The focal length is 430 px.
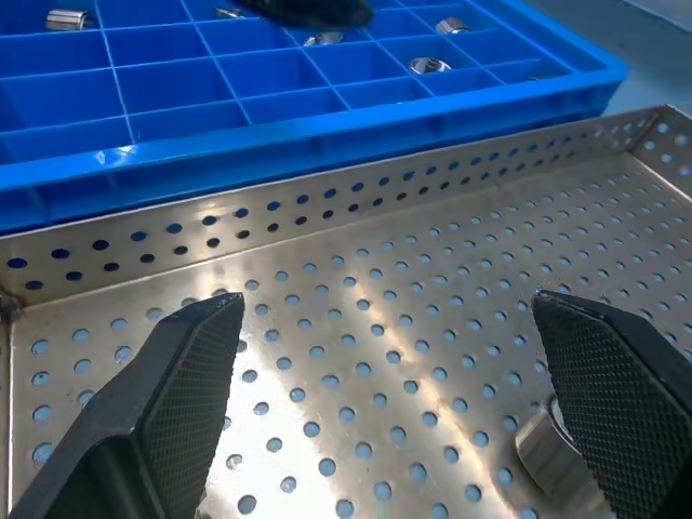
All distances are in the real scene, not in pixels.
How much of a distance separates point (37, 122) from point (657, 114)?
1.377 feet

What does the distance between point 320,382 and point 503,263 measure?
133 millimetres

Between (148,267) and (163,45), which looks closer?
(148,267)

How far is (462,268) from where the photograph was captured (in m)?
0.249

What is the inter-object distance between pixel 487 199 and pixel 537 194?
0.133ft

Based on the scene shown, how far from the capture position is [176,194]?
20.3 centimetres

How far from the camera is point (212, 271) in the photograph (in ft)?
0.741

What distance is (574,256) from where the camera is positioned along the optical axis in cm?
26.4

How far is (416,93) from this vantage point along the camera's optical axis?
0.962ft

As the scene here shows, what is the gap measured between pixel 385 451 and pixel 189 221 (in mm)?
137

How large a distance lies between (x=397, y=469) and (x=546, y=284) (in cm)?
14.0

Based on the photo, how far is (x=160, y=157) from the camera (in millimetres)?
184

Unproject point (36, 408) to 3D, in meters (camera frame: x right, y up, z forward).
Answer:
(-0.125, -0.062, 0.174)

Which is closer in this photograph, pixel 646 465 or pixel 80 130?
pixel 646 465

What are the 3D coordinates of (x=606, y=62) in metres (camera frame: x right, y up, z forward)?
(0.187, 0.137, 0.300)

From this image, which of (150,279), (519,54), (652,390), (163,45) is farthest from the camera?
(519,54)

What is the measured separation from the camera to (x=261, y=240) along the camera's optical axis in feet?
0.777

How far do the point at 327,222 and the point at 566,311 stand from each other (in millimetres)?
173

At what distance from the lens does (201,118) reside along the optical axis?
23.8 cm

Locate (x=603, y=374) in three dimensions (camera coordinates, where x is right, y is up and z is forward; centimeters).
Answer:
(4.7, -2.1, 7.5)

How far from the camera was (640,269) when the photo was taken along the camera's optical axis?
26.3 centimetres

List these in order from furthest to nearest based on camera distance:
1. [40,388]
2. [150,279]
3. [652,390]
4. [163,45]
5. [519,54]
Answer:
[519,54] > [163,45] > [150,279] > [40,388] > [652,390]

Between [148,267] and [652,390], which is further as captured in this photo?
[148,267]
